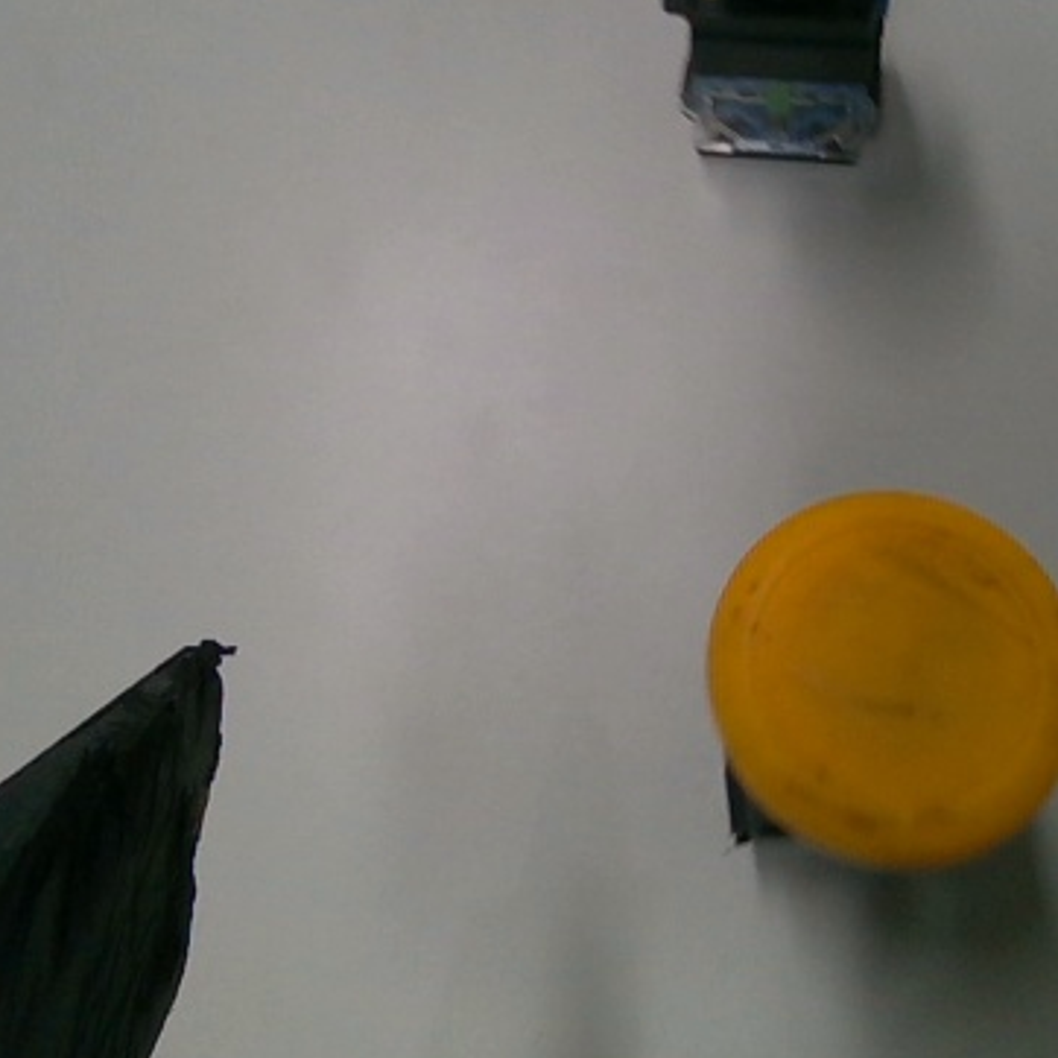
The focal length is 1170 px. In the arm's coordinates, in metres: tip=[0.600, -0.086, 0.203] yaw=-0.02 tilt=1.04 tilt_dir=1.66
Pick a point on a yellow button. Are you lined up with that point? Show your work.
Yellow button: pixel (895, 647)
Where the gripper would land if lowered vertically: (706, 749)
Gap right in the image ≈ 0.020 m
Gap up in the image ≈ 0.009 m
Image right, in the arm's axes = (cos(yaw), sin(yaw)) = (cos(-0.02), sin(-0.02)) = (1.000, -0.020)
Image up, in the arm's axes = (-sin(yaw), cos(yaw)) = (0.020, 1.000)
Move = gap right * image right + gap up * image up = 0.020 * (1.000, -0.020) + 0.009 * (0.020, 1.000) = (0.020, 0.009) m
Goal = tip + move = (0.600, -0.086) + (0.020, 0.009) = (0.620, -0.077) m
Length of the move = sqrt(0.020^2 + 0.009^2) = 0.022 m
Lined up (within 0.02 m)? 0.022 >= 0.02, so no
